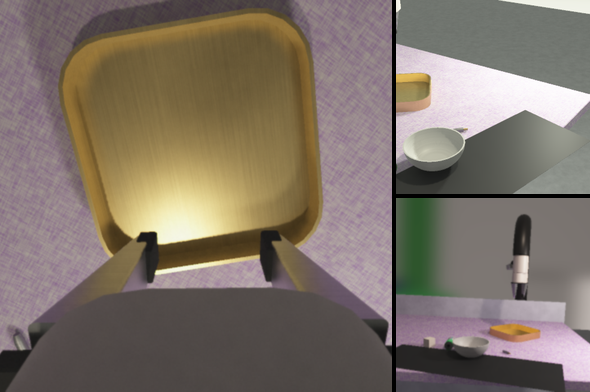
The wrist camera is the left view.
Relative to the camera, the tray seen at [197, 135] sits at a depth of 30.4 centimetres.
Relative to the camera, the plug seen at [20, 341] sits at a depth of 36.7 centimetres.
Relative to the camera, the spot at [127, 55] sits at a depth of 28.7 centimetres.
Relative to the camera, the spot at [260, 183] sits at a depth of 31.5 centimetres.
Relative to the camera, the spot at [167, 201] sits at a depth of 32.3 centimetres.
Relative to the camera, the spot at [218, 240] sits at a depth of 33.4 centimetres.
